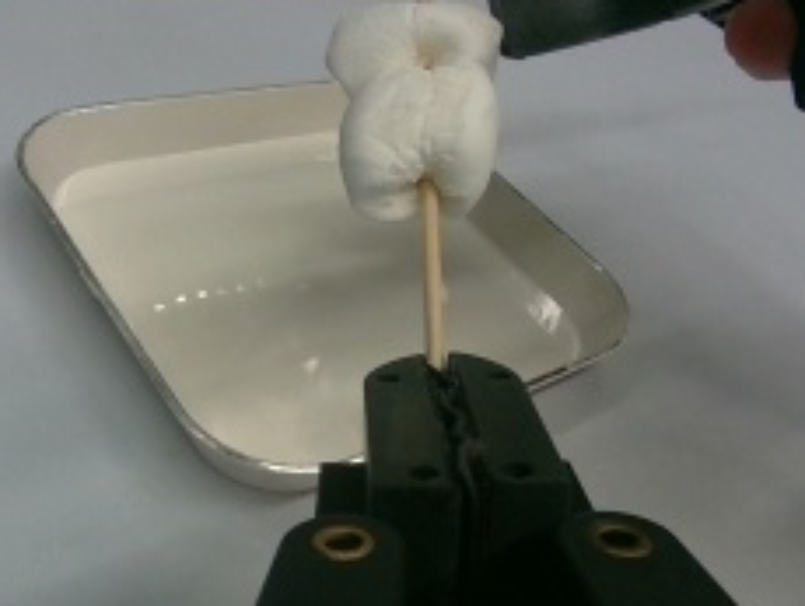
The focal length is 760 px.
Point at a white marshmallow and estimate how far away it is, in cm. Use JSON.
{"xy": [418, 134], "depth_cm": 13.5}
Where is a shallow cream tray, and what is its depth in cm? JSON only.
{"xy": [257, 285], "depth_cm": 23.0}
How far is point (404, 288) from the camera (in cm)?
24.5
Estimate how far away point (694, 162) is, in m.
0.360
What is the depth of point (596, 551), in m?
0.072
